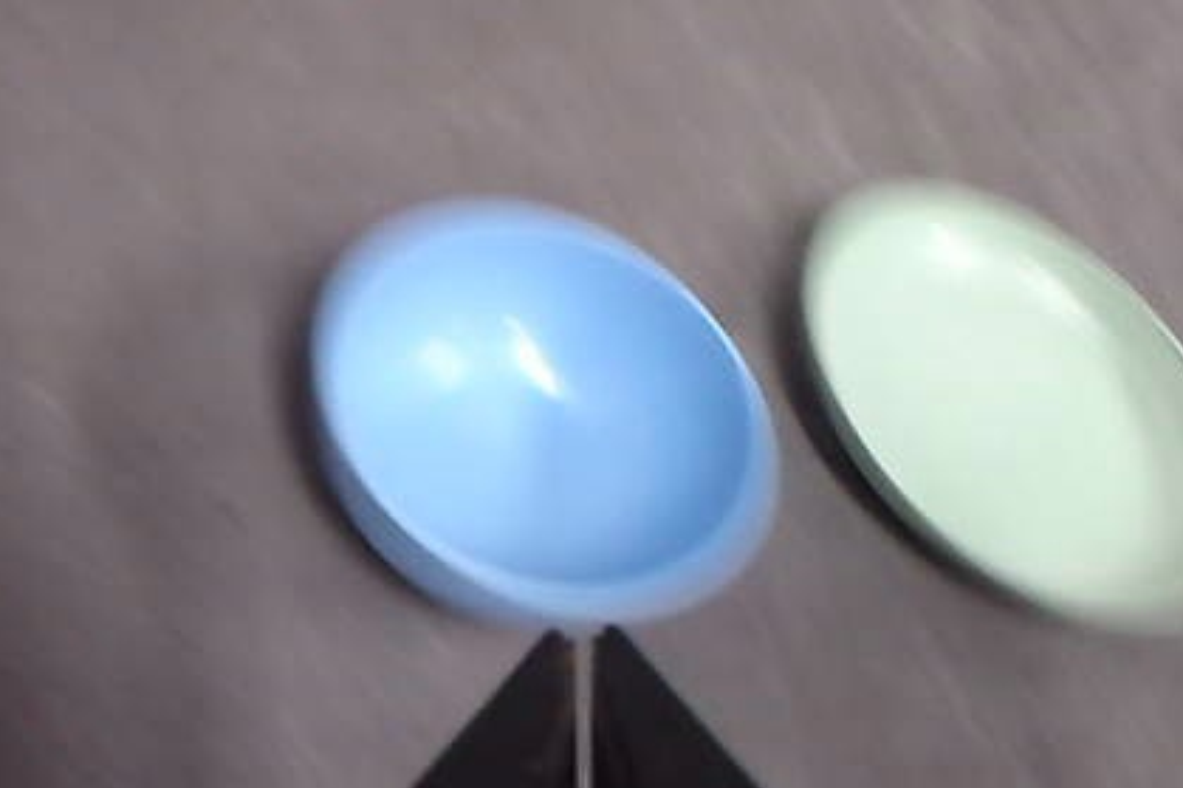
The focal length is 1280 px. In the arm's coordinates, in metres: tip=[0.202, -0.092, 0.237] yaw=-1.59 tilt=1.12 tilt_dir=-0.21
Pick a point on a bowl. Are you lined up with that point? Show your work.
Bowl: pixel (543, 405)
Where the gripper would land if lowered straight down: below the picture
Gap right in the picture ≈ 0.061 m
Gap up in the picture ≈ 0.206 m
Picture right, in the arm's axes = (cos(yaw), sin(yaw)) = (cos(-1.59), sin(-1.59)) = (-0.019, -1.000)
Picture up, in the arm's axes = (-sin(yaw), cos(yaw)) = (1.000, -0.019)
Move = gap right × picture right + gap up × picture up = 0.061 × (-0.019, -1.000) + 0.206 × (1.000, -0.019) = (0.205, -0.065) m
Goal = tip + move = (0.202, -0.092) + (0.205, -0.065) = (0.407, -0.157) m
Distance to move = √(0.205² + (-0.065)²) = 0.215 m
Lined up (within 0.02 m)? 0.215 ≥ 0.02, so no
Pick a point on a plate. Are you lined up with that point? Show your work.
Plate: pixel (1031, 402)
Where the gripper would land if lowered straight down: below the picture
Gap right in the picture ≈ 0.276 m
Gap up in the picture ≈ 0.279 m
Picture right, in the arm's axes = (cos(yaw), sin(yaw)) = (cos(-1.59), sin(-1.59)) = (-0.019, -1.000)
Picture up, in the arm's axes = (-sin(yaw), cos(yaw)) = (1.000, -0.019)
Move = gap right × picture right + gap up × picture up = 0.276 × (-0.019, -1.000) + 0.279 × (1.000, -0.019) = (0.274, -0.281) m
Goal = tip + move = (0.202, -0.092) + (0.274, -0.281) = (0.476, -0.373) m
Distance to move = √(0.274² + (-0.281)²) = 0.392 m
Lined up (within 0.02 m)? 0.392 ≥ 0.02, so no
